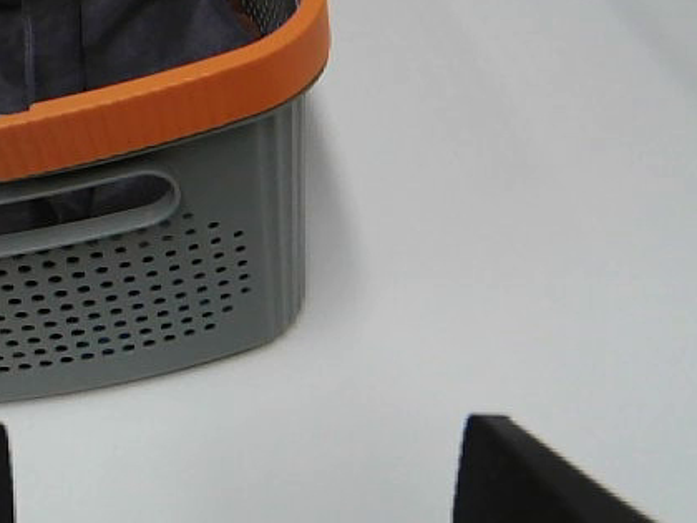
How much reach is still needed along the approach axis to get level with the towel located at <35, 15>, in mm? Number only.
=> 416
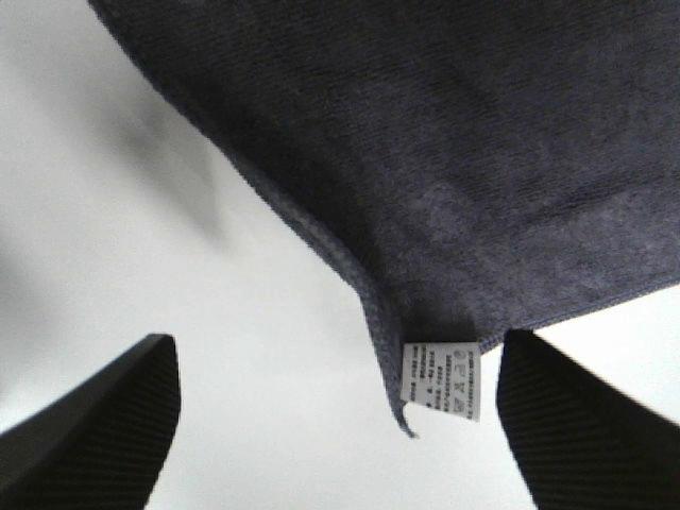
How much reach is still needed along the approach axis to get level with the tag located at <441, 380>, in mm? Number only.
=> 43
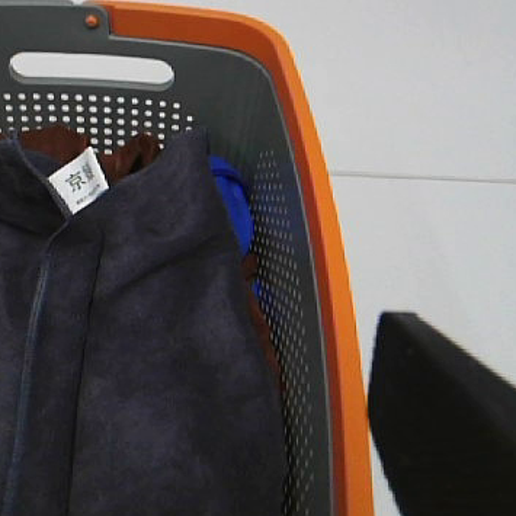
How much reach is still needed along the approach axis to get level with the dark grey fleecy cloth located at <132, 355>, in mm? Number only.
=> 257
